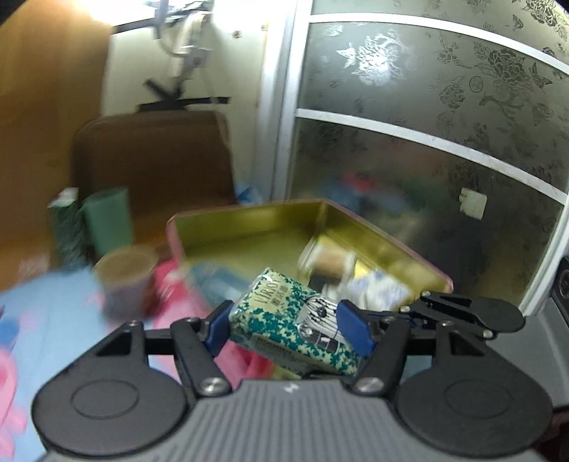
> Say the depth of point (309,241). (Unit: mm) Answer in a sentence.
In camera coordinates, point (309,241) has a depth of 502 millimetres.
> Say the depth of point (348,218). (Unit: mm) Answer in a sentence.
In camera coordinates, point (348,218) has a depth of 477 millimetres.
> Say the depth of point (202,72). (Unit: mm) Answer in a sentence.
In camera coordinates, point (202,72) has a depth of 477 millimetres.
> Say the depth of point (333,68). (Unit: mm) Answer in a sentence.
In camera coordinates, point (333,68) has a depth of 545 millimetres.
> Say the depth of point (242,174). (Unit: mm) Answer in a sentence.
In camera coordinates, point (242,174) has a depth of 713 millimetres.
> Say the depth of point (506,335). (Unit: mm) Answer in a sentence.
In camera coordinates, point (506,335) has a depth of 126 millimetres.
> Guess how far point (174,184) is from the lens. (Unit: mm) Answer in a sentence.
In camera coordinates, point (174,184) has a depth of 509 millimetres.
